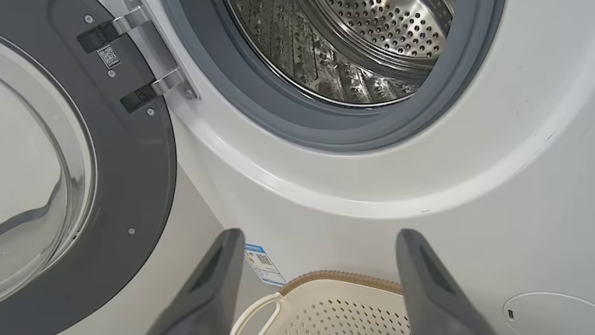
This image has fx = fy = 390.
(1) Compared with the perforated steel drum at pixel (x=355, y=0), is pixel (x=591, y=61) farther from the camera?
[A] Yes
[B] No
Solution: [B] No
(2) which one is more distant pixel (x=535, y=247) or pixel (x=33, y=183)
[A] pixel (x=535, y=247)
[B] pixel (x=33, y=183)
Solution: [B] pixel (x=33, y=183)
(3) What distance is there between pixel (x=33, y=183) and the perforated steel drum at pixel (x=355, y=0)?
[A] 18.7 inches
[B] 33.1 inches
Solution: [A] 18.7 inches
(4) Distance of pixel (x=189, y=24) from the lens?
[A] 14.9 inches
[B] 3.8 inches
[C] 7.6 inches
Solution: [A] 14.9 inches
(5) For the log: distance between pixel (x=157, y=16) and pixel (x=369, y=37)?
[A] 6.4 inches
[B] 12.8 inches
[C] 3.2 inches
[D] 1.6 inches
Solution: [B] 12.8 inches
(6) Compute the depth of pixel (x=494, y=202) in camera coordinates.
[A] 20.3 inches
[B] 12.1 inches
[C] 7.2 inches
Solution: [B] 12.1 inches
